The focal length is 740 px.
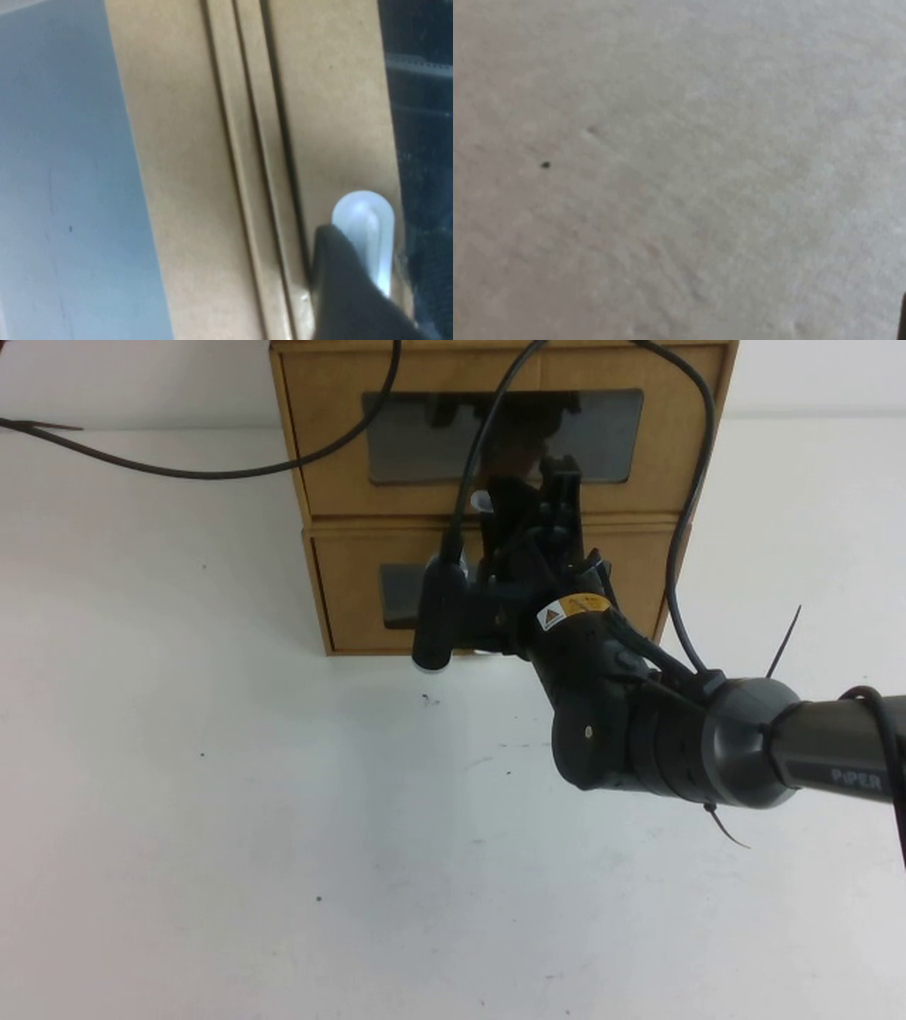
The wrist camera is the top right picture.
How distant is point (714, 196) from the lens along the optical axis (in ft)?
0.512

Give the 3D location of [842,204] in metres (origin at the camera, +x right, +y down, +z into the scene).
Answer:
(0.036, 0.008, 0.165)

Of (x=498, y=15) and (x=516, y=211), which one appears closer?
(x=516, y=211)

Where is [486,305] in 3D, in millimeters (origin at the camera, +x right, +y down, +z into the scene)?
(-31, 22, 118)

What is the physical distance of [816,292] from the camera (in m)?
0.139

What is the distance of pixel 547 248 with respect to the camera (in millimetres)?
131

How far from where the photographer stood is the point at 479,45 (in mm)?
180

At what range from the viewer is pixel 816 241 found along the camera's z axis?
0.494 feet

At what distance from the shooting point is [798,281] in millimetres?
139

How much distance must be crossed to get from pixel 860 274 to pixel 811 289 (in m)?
0.013

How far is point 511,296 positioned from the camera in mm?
121

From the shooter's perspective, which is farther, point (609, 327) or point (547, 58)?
point (547, 58)

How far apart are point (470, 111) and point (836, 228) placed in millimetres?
81

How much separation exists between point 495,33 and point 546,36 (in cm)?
1.3

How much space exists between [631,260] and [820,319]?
0.035 m

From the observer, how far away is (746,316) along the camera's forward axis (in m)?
0.129

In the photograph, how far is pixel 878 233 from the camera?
0.158 metres

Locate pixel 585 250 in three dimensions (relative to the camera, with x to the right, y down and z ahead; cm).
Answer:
(-1.7, 1.4, 13.3)

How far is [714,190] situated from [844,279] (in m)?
0.033

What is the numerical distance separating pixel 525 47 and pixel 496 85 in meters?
0.021
